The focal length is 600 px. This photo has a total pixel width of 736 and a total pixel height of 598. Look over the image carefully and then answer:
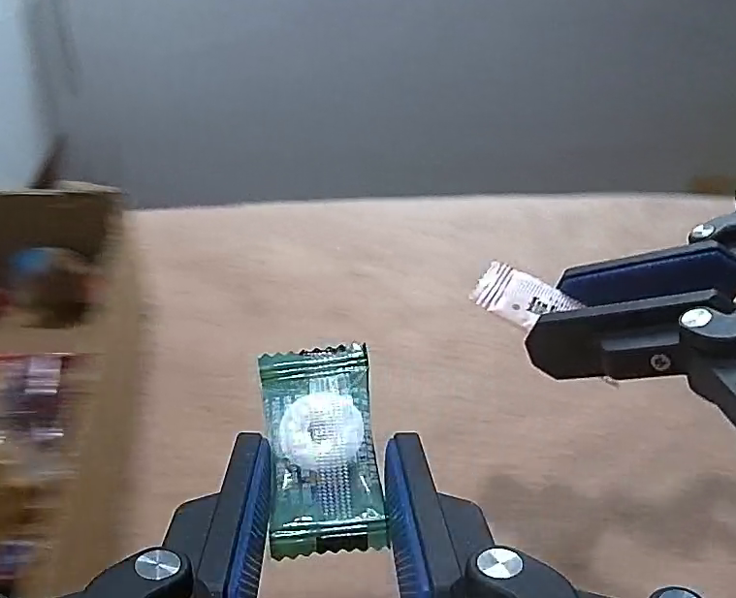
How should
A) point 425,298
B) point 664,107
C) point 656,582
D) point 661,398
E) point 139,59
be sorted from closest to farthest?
point 656,582 < point 661,398 < point 425,298 < point 139,59 < point 664,107

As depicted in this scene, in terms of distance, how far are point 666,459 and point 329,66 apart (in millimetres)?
610

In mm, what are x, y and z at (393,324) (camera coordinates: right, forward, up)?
(12, 273, -11)

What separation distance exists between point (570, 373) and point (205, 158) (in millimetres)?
691

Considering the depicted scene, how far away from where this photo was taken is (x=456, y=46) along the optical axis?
0.69m

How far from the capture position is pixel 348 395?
0.13m

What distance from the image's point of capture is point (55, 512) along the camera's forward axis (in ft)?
0.42

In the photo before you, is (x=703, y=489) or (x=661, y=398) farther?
(x=661, y=398)

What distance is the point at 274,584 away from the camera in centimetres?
18.0

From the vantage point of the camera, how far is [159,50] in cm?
64.4

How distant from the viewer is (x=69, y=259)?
0.24 meters

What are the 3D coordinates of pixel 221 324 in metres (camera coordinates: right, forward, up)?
(-0.067, 0.268, -0.012)

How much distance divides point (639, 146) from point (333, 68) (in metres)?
0.48

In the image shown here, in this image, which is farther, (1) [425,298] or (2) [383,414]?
(1) [425,298]

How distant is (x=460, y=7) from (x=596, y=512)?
629mm

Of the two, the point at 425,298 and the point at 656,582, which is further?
the point at 425,298

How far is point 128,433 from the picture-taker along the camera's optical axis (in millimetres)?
216

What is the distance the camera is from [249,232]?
0.32 m

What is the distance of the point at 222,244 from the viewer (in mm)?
308

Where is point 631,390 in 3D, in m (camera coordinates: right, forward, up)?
(0.120, 0.250, -0.041)

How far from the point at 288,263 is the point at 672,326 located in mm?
209

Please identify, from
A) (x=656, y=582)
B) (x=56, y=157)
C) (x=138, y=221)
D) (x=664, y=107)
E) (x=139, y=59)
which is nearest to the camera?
(x=656, y=582)

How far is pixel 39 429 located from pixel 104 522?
1.53 inches
